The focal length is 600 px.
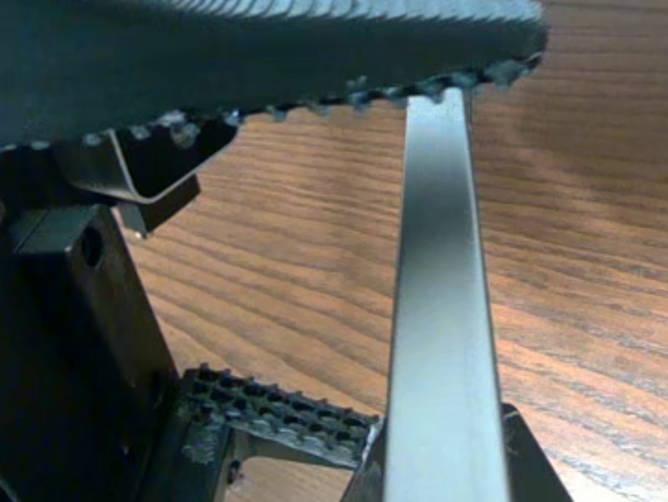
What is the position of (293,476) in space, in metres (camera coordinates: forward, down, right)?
(0.283, 0.104, -0.017)

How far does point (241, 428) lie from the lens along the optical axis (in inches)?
5.50

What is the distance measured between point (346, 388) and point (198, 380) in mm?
135

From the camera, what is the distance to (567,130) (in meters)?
0.232

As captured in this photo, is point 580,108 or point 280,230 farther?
point 280,230

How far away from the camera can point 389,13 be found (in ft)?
0.182

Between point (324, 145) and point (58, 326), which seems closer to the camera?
point (58, 326)

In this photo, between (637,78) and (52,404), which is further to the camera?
(637,78)

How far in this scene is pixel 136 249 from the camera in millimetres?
378

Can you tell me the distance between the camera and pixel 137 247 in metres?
0.378

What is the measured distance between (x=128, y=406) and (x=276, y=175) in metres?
0.204

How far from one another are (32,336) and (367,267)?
0.179 metres

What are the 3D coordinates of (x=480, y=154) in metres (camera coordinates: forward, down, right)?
(0.253, -0.042, 0.063)

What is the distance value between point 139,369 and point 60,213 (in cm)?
3.7

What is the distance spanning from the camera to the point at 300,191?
0.310 metres

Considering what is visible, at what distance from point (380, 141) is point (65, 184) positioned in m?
0.165

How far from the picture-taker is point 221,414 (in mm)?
142

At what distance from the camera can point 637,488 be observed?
0.640ft

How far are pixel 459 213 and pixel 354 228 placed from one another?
18.8 centimetres

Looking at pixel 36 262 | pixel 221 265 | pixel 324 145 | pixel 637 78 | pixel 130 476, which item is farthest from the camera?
pixel 221 265

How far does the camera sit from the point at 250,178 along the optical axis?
333mm

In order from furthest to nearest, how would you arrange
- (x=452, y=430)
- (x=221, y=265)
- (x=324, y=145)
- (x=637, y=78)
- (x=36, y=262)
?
(x=221, y=265) > (x=324, y=145) > (x=637, y=78) > (x=36, y=262) > (x=452, y=430)

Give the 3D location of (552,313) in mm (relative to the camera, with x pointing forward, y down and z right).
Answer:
(223, 24, 85)
